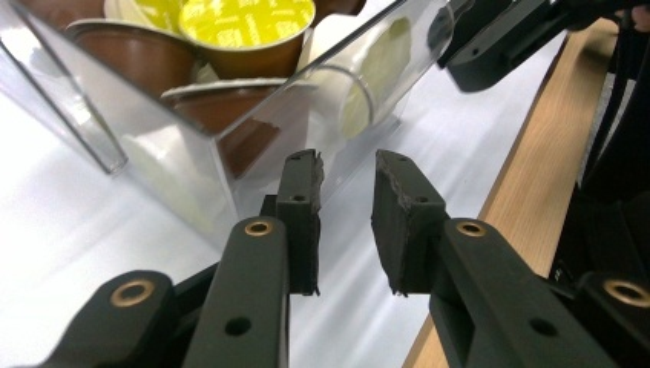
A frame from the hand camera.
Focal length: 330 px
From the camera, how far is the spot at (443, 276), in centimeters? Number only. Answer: 7
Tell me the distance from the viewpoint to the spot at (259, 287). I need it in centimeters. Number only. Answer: 5
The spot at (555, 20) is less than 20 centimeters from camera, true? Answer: Yep
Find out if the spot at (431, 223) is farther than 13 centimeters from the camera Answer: Nope
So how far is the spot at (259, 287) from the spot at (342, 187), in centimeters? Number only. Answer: 14
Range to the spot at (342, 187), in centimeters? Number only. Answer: 19
